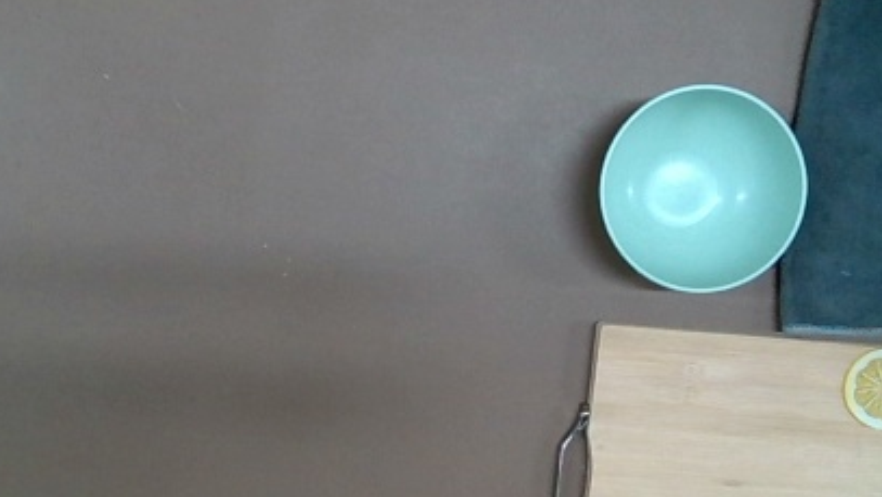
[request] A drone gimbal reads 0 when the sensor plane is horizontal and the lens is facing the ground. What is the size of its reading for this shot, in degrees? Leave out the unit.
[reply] 4
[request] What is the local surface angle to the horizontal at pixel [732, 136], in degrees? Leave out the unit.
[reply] 33
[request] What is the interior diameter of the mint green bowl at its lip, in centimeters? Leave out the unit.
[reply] 12.2
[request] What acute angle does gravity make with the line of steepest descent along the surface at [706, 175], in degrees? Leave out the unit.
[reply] 77
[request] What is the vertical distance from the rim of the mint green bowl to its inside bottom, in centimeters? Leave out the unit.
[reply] 3.5
